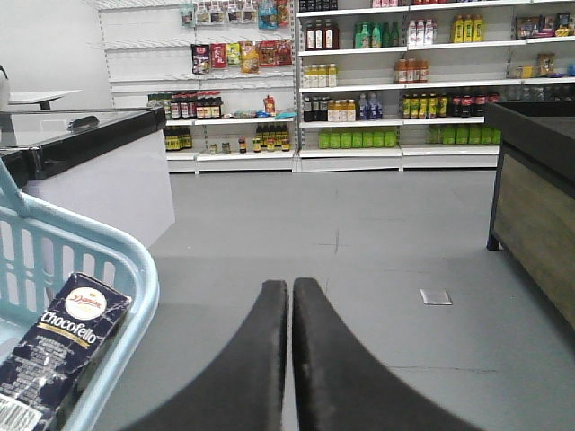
From the lens, pixel (214, 20) is about 3.89 metres away.
Measured point to point, pixel (408, 268) and pixel (115, 204) are 1.36 metres apart.
Checking pixel (154, 235) against pixel (408, 268), the farther from the camera turns out to be pixel (408, 268).
The camera is separated from pixel (456, 256) by 2.23 metres.
Seen from the camera, pixel (508, 206) lies at a depth of 2.01 metres.
The distance from the camera to pixel (115, 204) is 1.47 metres.
Pixel (539, 211) appears at a camera distance of 1.69 metres.
